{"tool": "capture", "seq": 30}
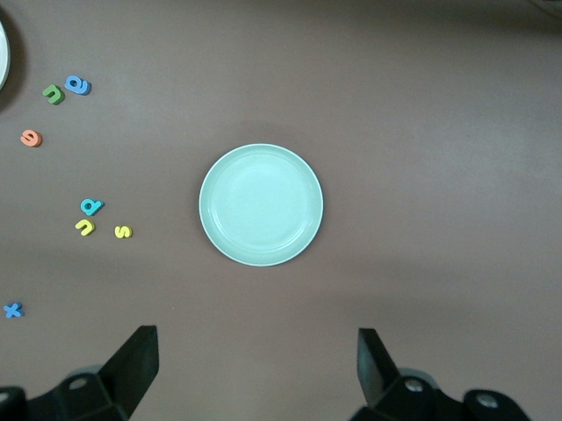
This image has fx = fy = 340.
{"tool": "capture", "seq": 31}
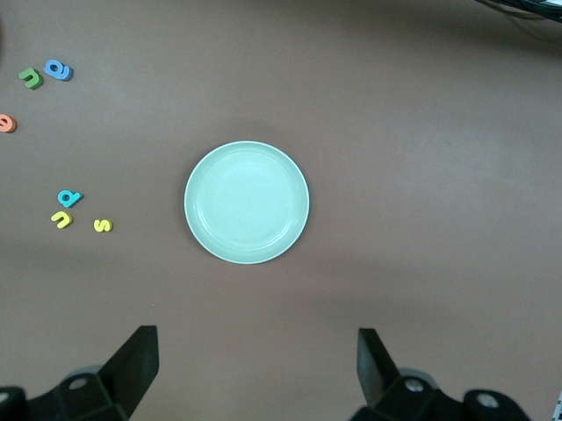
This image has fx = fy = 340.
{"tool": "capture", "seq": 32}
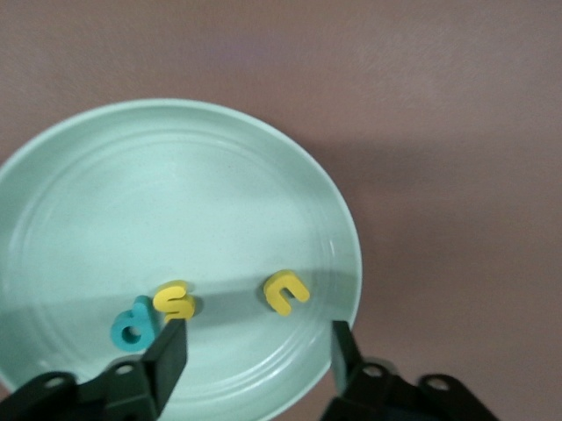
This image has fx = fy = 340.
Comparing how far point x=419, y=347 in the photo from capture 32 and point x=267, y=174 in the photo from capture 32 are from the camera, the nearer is point x=267, y=174 in the photo from capture 32.
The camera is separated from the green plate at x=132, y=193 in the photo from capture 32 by 18.0 centimetres.
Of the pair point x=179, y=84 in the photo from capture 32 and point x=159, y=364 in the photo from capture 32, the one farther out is point x=179, y=84 in the photo from capture 32.
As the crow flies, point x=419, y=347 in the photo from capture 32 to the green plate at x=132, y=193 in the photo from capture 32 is 21.6 centimetres.
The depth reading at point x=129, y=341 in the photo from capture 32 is 19.7 centimetres.
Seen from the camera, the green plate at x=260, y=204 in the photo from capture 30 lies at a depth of 56.7 centimetres.
